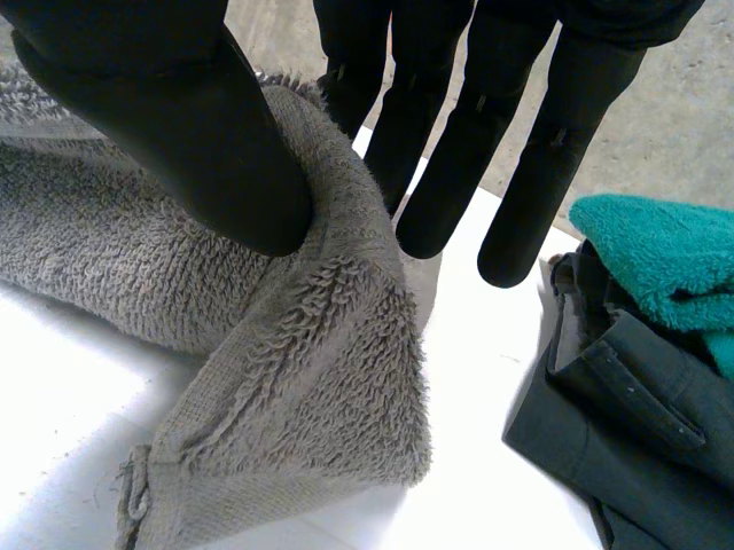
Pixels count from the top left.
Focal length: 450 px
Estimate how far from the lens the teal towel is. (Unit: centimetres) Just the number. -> 22.5
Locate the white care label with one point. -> Not in view.
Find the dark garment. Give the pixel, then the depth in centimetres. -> 618,434, 21.7cm
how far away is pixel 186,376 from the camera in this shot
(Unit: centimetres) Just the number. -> 16.6
